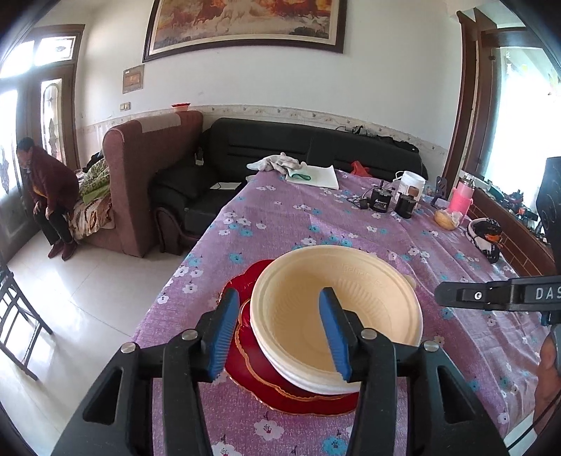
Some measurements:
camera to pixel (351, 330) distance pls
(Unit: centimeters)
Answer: It's about 8.1 centimetres away.
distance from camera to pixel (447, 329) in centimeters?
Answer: Estimated at 23.9 centimetres.
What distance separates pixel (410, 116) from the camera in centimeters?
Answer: That's 146.4 centimetres.
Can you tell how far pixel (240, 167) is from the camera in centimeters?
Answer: Its depth is about 156.9 centimetres.
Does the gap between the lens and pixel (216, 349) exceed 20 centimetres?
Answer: No
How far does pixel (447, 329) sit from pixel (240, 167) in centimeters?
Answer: Somewhere around 159.2 centimetres.
